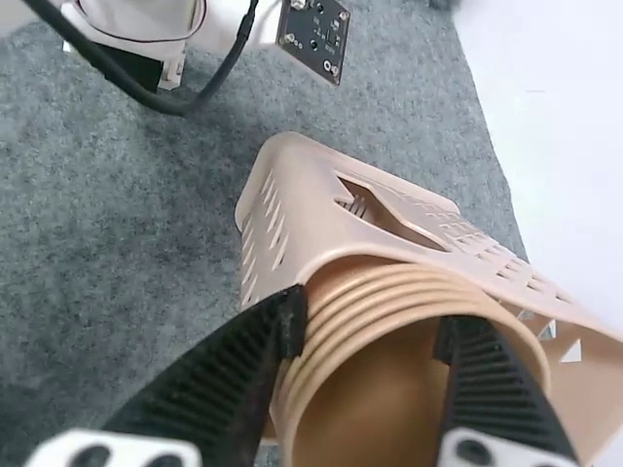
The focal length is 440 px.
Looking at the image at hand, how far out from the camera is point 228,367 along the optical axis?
9.8 centimetres

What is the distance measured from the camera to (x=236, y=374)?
9.7 cm

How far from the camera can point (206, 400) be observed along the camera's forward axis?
89 millimetres

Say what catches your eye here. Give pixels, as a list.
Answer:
- beige slotted basket [321,215]
- small circuit board [316,29]

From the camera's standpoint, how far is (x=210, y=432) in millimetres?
83

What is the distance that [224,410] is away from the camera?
0.088m

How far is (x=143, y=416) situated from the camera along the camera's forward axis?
3.19 inches

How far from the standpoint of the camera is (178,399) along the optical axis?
87 mm
